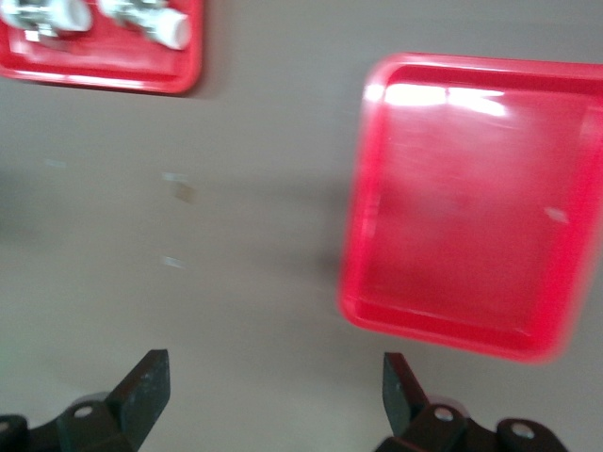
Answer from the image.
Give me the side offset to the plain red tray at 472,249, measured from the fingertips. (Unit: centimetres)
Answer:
22.1 cm right
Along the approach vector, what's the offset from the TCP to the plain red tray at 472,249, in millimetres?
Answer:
~284 mm
